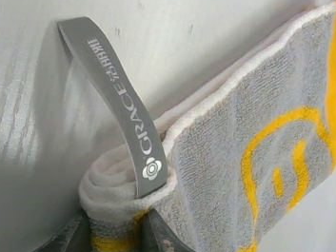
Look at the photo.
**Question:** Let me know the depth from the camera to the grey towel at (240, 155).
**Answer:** Roughly 211 mm

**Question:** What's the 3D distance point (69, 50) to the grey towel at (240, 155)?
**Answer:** Roughly 115 mm

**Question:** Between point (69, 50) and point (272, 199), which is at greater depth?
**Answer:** Point (272, 199)

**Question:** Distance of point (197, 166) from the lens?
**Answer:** Roughly 181 mm

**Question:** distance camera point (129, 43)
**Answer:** Roughly 145 mm

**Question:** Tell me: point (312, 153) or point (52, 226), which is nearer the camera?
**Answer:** Point (52, 226)

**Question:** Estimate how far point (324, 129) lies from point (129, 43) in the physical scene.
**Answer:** Roughly 190 mm

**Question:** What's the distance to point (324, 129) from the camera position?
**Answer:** Roughly 291 mm

